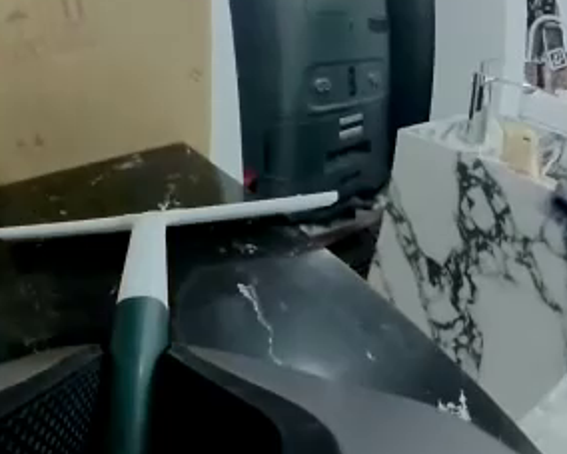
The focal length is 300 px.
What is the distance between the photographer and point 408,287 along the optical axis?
0.691 meters

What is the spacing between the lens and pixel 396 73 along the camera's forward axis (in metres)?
1.047

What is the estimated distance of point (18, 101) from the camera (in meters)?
0.222

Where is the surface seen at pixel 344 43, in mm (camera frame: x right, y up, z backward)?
(206, 502, -823)

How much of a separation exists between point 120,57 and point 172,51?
6.3 centimetres

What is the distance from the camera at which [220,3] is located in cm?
49.3

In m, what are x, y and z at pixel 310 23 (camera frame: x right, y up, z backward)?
(0.109, 0.521, -0.738)

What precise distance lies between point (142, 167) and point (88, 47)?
152 mm

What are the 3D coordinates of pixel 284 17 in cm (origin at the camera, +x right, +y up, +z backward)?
(4.2, 52.2, -69.9)

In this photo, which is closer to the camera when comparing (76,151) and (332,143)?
(76,151)

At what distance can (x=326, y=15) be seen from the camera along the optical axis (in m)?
0.761

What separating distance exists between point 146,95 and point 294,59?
55.6 cm

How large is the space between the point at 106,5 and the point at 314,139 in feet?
2.303

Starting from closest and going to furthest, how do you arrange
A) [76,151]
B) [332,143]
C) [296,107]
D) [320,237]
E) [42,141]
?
[42,141] < [76,151] < [296,107] < [332,143] < [320,237]

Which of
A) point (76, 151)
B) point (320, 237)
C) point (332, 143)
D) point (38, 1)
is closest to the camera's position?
point (38, 1)

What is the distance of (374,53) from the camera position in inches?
35.82

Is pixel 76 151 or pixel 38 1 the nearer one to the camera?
pixel 38 1

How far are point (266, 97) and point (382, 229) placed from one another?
0.439m

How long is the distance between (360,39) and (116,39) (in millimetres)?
806

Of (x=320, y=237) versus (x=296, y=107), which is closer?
(x=296, y=107)

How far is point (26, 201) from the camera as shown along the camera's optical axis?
238 millimetres

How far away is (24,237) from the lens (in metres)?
0.154

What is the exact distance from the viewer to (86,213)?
234 mm
